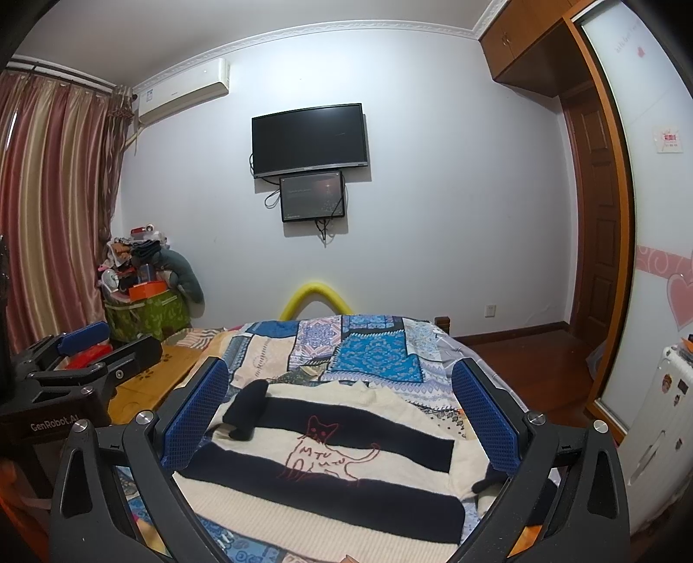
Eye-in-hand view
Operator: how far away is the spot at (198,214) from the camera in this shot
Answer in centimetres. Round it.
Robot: 169cm
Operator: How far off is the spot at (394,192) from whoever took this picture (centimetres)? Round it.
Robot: 160cm
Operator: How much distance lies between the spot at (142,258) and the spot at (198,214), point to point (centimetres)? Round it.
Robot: 52cm
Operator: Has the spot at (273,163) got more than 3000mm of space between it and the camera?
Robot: nope
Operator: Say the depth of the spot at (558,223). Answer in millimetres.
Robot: 1567mm
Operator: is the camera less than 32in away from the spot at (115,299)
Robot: nope
